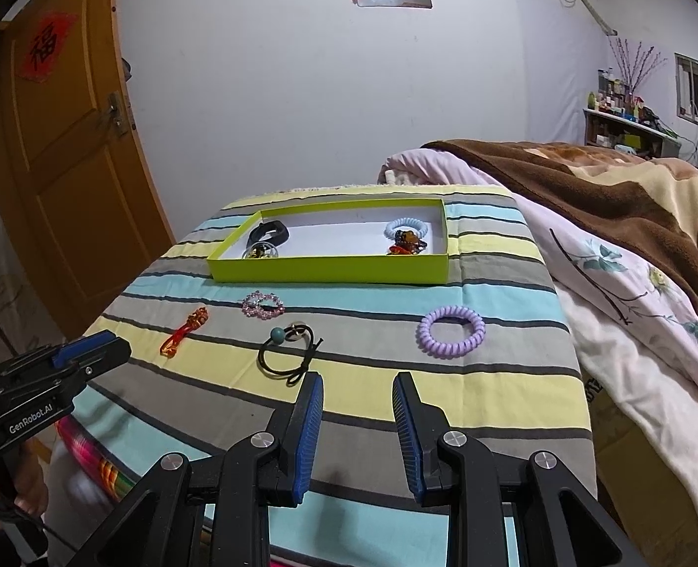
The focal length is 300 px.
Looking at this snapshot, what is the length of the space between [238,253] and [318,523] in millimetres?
357

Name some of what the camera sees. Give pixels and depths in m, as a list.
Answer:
- tray (328, 270): 0.306 m

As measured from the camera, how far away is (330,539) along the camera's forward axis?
119mm

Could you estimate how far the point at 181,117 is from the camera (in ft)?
3.56

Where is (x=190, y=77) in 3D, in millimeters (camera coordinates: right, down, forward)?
(-709, -937, 993)

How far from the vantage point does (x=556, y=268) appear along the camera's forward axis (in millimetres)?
410

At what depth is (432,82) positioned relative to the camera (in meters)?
1.26

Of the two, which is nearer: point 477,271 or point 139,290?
point 477,271

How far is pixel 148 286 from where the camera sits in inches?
15.34

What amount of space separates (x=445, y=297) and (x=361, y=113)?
131.4cm

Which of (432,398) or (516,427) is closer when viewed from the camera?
(516,427)

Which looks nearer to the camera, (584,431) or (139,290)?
(584,431)

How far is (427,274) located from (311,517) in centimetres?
22.7

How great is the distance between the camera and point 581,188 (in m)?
0.51

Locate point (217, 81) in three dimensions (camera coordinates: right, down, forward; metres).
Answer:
(-0.587, -0.911, 1.044)

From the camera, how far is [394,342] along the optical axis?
9.34 inches

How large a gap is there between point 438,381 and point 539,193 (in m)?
0.57

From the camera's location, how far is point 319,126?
4.210 feet
